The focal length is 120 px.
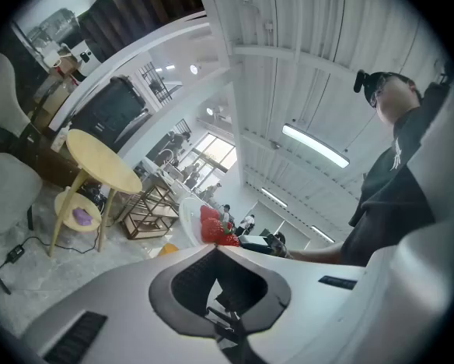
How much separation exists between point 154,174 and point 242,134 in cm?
226.0

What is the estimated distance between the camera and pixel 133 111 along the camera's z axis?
3.373ft

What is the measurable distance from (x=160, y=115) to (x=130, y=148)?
0.494 m

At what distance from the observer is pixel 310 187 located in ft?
9.150

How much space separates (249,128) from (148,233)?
2.816 meters

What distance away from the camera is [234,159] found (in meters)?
5.562

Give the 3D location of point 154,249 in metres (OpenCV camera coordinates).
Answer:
(-0.871, 0.825, 1.144)

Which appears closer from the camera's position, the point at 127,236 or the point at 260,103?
the point at 127,236

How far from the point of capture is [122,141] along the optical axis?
1237 mm

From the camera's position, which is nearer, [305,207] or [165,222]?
[165,222]

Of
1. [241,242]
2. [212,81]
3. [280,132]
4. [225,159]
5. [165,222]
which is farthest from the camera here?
[225,159]

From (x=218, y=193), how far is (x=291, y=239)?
374.5 centimetres

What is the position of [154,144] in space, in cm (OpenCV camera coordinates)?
(-85.0, -44.9, 120.3)

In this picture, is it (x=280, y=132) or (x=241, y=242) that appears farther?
(x=280, y=132)

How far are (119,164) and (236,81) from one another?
2041mm

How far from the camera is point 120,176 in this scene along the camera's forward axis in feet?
1.637

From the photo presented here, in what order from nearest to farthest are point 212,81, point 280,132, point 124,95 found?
1. point 124,95
2. point 212,81
3. point 280,132

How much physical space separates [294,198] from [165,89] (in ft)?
26.203

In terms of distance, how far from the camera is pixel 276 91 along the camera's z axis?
4.940 feet

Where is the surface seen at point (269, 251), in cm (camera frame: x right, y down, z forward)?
(9.6, 15.2, 23.1)

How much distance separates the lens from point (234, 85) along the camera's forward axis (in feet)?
5.354

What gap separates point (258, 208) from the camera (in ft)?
16.065

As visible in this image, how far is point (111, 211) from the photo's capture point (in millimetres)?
973
